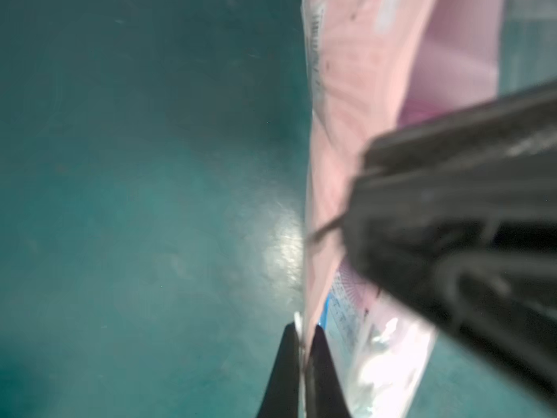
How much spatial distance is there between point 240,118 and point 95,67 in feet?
0.26

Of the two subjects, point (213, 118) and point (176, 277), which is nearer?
point (213, 118)

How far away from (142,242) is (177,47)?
0.11 metres

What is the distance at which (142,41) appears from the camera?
143 mm

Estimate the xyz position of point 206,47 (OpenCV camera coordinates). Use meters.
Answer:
(-0.037, -0.079, 0.141)

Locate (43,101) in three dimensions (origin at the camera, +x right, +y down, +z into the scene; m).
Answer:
(-0.128, -0.056, 0.158)

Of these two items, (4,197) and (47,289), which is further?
(47,289)

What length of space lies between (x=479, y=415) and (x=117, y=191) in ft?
1.05

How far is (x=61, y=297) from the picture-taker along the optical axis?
0.20 m

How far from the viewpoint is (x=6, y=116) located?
0.534ft

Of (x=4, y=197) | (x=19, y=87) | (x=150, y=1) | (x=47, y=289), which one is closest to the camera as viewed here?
(x=150, y=1)

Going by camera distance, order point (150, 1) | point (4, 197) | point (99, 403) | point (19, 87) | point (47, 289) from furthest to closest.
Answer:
point (99, 403), point (47, 289), point (4, 197), point (19, 87), point (150, 1)

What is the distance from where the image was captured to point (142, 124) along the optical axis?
6.21 inches

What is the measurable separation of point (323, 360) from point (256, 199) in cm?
10.4

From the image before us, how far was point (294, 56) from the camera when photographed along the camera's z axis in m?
0.14

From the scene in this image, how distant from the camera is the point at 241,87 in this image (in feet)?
0.48

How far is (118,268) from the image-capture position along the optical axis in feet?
0.63

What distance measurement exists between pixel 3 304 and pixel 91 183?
0.381 ft

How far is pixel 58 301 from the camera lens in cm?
20.6

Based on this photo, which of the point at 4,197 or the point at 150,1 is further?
the point at 4,197

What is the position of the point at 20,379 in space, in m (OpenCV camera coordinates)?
(-0.198, 0.123, 0.235)

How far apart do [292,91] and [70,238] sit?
6.52 inches

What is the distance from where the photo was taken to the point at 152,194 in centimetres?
17.2
